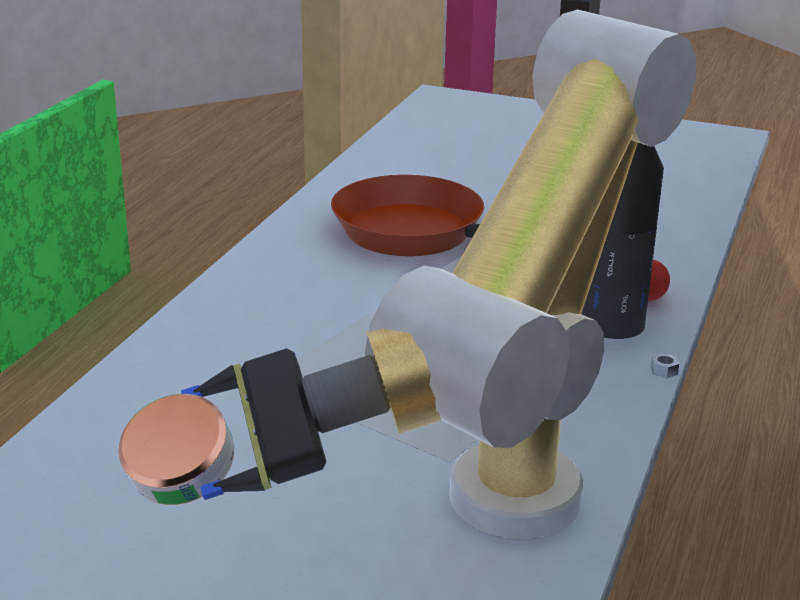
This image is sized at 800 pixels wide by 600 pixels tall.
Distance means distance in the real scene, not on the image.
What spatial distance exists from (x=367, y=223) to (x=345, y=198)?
5.6 centimetres

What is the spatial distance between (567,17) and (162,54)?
336.7 centimetres

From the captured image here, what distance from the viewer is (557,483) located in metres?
1.378

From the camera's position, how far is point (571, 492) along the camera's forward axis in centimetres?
136.4

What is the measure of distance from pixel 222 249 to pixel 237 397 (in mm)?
1984

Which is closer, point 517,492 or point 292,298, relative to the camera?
point 517,492

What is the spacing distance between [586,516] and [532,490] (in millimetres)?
76

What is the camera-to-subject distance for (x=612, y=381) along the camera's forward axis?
1.633 m

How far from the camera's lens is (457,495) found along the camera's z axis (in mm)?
1369

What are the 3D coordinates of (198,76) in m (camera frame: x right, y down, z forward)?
(-0.710, -0.788, 4.534)

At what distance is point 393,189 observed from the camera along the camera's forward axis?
2.110m

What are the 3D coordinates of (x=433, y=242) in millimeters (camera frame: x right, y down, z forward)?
(50, -86, 1927)

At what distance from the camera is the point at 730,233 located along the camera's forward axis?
2038 mm

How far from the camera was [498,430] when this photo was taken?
97.2 centimetres

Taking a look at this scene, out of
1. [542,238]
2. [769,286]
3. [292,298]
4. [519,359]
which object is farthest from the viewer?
[769,286]

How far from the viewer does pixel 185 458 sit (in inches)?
38.30

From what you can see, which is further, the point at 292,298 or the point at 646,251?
the point at 292,298
